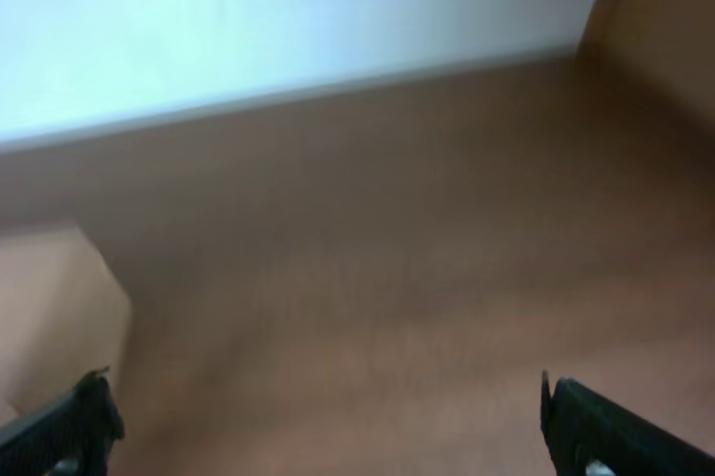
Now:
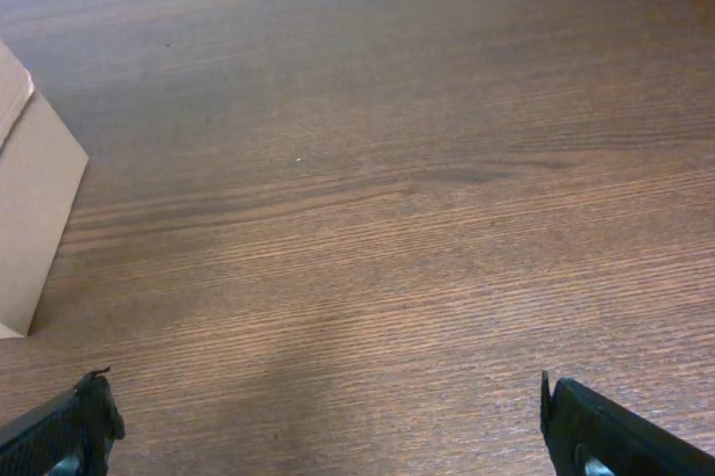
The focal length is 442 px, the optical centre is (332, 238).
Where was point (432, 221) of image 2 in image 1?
[389, 352]
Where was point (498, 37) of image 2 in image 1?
[437, 193]
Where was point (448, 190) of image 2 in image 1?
[400, 326]
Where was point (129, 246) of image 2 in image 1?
[168, 377]
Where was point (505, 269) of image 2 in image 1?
[440, 388]
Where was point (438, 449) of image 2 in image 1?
out of view
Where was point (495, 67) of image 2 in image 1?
[435, 220]
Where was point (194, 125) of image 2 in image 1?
[211, 272]
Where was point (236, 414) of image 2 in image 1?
out of view
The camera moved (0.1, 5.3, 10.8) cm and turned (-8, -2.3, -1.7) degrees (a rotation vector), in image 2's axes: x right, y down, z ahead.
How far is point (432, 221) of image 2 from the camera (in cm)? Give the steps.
Match in image 1: (389, 352)
Lens distortion: small
With the camera's turn undone = (389, 352) rotated by (8, 2.3, 1.7) degrees = (403, 290)
Disparity in y = 290 − 221 = 69 px
Pixels from centre = 290 − 238 = 52 px
Depth = (focal length × move down − pixels from centre × move ahead) ÷ disparity = (442 × 5.3 − 52 × 10.8) ÷ 69 = (2342.6 − 561.6) ÷ 69 = 1781 ÷ 69 = 25.8 cm
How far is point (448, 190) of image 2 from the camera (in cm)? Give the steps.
Match in image 1: (400, 326)
Lens distortion: small
With the camera's turn undone = (400, 326) rotated by (8, 2.3, 1.7) degrees = (415, 266)
Disparity in y = 266 − 190 = 76 px
Pixels from centre = 266 − 238 = 28 px
Depth = (focal length × move down − pixels from centre × move ahead) ÷ disparity = (442 × 5.3 − 28 × 10.8) ÷ 76 = (2342.6 − 302.4) ÷ 76 = 2040.2 ÷ 76 = 26.8 cm
